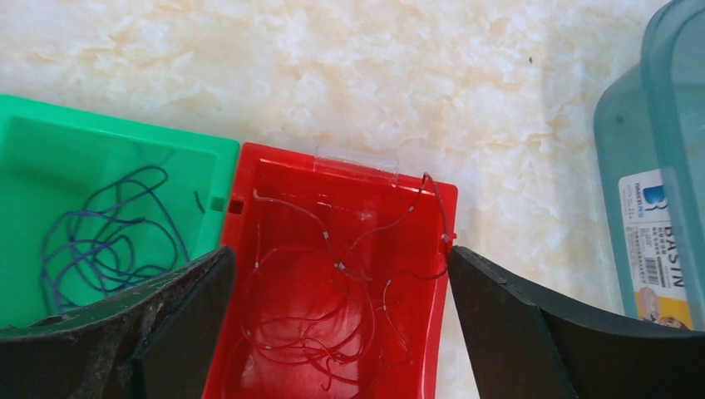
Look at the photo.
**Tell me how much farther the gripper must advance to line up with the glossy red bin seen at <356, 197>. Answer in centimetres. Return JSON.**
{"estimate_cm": 6.5}

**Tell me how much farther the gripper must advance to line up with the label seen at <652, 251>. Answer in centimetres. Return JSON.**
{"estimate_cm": 4.9}

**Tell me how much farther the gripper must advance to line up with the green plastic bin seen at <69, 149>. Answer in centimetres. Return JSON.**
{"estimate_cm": 7.2}

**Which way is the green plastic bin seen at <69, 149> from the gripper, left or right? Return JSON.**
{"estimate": "left"}

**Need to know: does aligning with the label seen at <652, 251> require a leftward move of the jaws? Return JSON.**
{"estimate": false}

